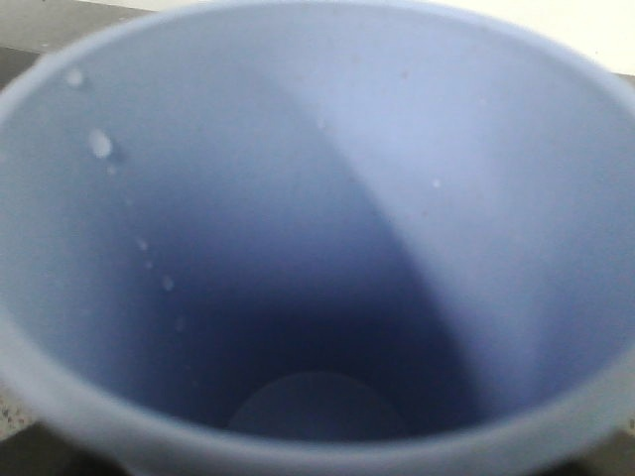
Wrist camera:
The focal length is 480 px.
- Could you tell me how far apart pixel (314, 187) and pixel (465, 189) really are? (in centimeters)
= 3.5
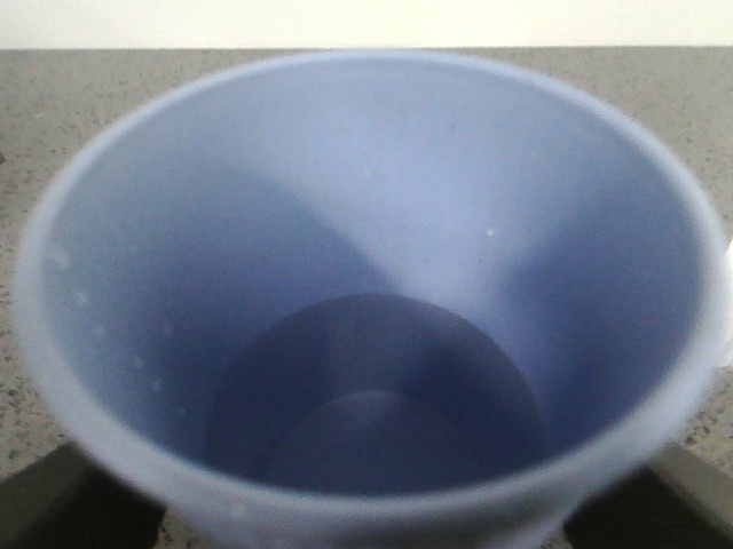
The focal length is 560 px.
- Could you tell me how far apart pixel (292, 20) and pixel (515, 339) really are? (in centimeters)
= 29.5
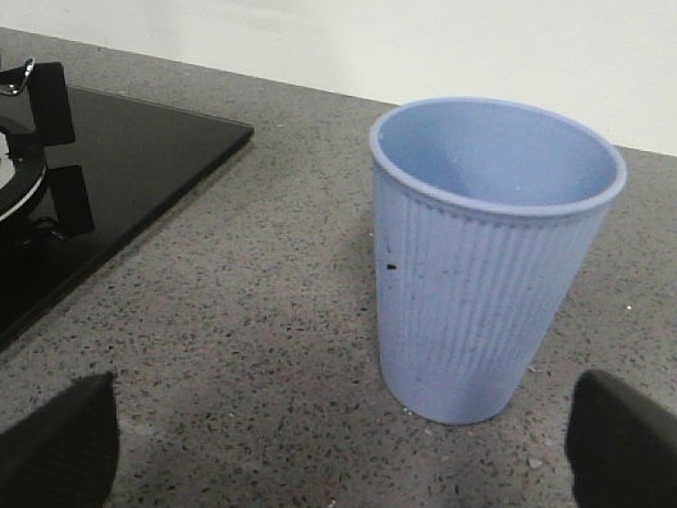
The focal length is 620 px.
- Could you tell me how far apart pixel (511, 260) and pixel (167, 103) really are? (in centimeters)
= 37.5
